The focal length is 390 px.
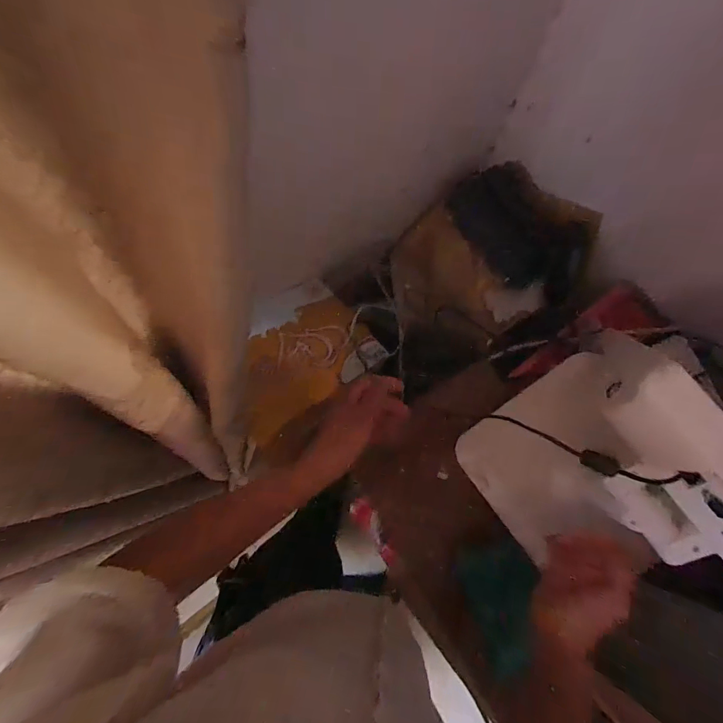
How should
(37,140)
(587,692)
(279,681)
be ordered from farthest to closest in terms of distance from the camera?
1. (587,692)
2. (279,681)
3. (37,140)

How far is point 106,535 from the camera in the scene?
1.440 ft

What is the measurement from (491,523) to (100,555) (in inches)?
20.33

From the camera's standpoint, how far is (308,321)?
2.138 feet

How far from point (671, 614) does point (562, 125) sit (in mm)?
709

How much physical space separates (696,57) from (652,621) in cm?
72.7

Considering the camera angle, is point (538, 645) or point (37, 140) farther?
point (538, 645)

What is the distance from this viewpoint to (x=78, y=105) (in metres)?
0.284

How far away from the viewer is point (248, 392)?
22.46 inches

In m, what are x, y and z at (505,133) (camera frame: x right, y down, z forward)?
(0.236, -0.375, 0.636)

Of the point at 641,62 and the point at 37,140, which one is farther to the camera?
the point at 641,62

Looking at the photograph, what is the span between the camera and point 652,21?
0.486 m

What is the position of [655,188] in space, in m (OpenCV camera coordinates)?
(0.436, -0.257, 0.574)

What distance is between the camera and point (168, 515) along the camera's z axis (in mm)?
500

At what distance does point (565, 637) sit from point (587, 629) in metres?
0.032

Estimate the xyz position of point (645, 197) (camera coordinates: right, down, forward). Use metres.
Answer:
(0.431, -0.248, 0.585)

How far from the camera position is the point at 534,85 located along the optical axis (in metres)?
0.583

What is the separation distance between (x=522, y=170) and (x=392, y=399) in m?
0.447

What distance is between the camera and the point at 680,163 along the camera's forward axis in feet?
1.771

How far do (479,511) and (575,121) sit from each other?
615mm

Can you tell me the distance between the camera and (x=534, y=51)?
0.557m

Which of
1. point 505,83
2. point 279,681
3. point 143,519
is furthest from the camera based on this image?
point 505,83

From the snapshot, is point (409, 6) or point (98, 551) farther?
point (409, 6)
